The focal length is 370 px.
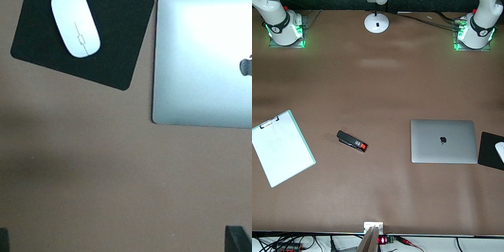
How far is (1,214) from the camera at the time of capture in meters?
0.679

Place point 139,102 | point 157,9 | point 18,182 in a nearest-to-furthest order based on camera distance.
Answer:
1. point 157,9
2. point 139,102
3. point 18,182

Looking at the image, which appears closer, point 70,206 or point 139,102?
point 139,102

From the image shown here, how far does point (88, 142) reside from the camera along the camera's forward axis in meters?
0.640

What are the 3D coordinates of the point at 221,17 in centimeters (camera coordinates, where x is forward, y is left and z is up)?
(57.3, -15.4, 17.5)

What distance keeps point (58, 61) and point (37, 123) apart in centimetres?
11.4

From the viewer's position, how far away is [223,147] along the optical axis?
62.3 centimetres

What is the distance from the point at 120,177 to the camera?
0.648m

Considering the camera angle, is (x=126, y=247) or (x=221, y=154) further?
(x=126, y=247)

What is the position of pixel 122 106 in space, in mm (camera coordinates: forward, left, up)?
(622, 5, 34)

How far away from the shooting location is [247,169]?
0.628 metres

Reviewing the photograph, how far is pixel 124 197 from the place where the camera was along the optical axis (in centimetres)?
65.5

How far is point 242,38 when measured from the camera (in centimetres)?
57.7

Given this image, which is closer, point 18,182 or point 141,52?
point 141,52

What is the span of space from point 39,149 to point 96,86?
149mm

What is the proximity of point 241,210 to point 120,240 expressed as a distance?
8.59 inches

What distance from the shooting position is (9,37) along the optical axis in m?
0.613

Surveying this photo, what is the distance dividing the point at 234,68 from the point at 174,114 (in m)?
0.123

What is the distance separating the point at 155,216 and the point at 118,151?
13.4cm

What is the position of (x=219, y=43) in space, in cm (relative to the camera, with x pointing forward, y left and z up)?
(58.2, -15.2, 13.3)

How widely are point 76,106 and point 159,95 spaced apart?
14.3cm

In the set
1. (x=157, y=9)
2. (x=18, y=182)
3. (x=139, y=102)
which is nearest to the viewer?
(x=157, y=9)

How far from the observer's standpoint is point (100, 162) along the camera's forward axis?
2.117 ft
